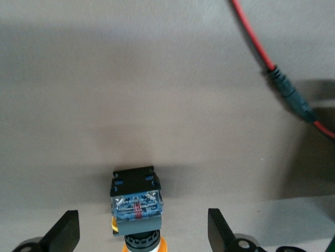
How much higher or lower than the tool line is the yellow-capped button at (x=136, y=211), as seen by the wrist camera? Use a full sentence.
To line the gripper up with the yellow-capped button at (x=136, y=211) in its own frame, it must move 0.6 centimeters up.

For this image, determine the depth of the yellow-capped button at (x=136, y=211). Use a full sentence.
The yellow-capped button at (x=136, y=211) is at a depth of 15.5 centimeters.

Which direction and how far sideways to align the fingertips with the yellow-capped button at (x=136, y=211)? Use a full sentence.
Measured left/right from the fingertips, the yellow-capped button at (x=136, y=211) sits 0.5 centimeters to the left.

